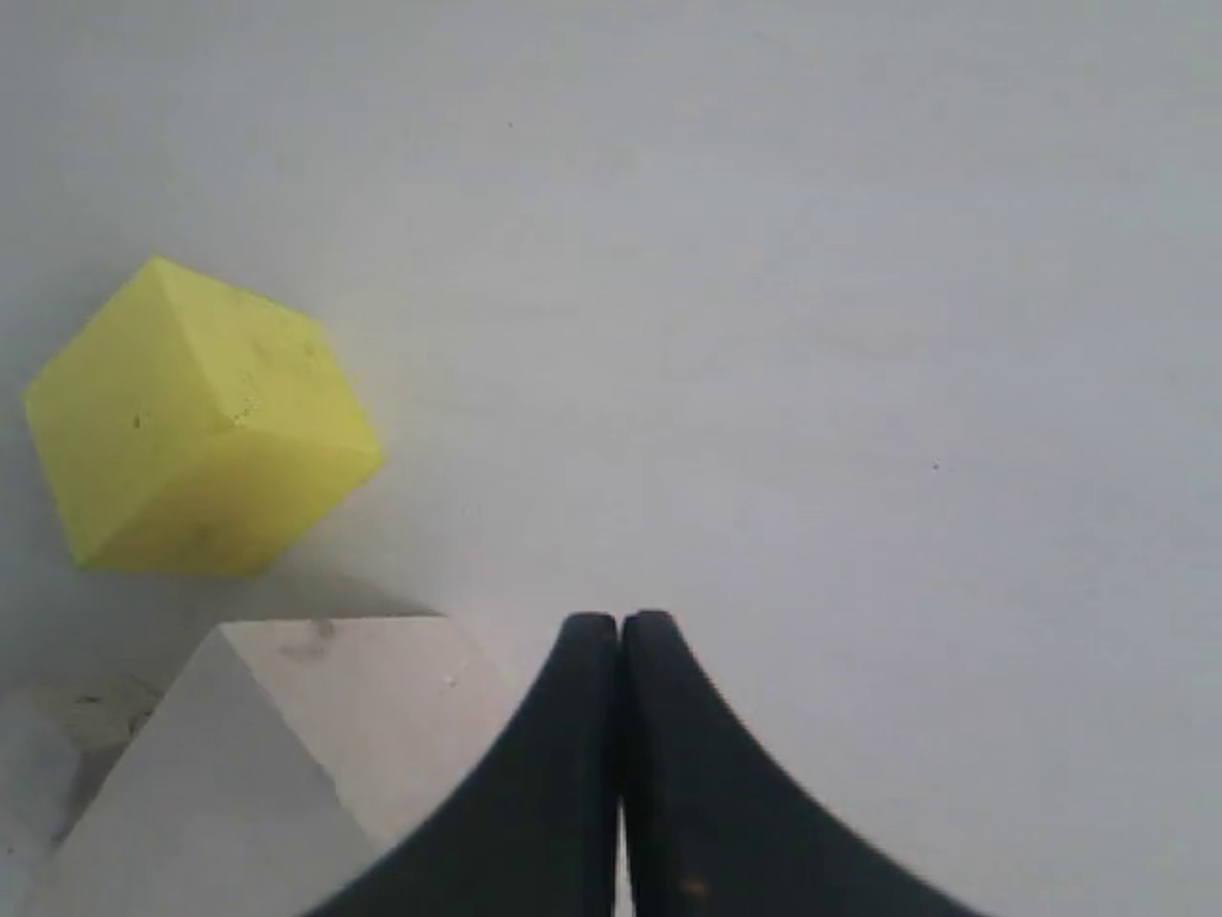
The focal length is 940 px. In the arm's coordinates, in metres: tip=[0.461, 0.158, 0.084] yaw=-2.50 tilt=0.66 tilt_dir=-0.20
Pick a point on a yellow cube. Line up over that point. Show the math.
Yellow cube: at (201, 428)
Spot straight below the gripper: (817, 622)
Gap right in the image: about -0.138 m
Gap up in the image: about 0.044 m
Image right, in the arm's axes = (cos(yaw), sin(yaw)) = (cos(-2.50), sin(-2.50)) = (-0.801, -0.598)
Image up, in the arm's axes = (-sin(yaw), cos(yaw)) = (0.598, -0.801)
Move = gap right * image right + gap up * image up = -0.138 * (-0.801, -0.598) + 0.044 * (0.598, -0.801) = (0.137, 0.047) m
New position = tip + move = (0.461, 0.158) + (0.137, 0.047) = (0.598, 0.205) m
Distance to move = sqrt(0.137^2 + 0.047^2) = 0.145 m
Lined up already (within 0.02 m)? 0.145 >= 0.02, so no
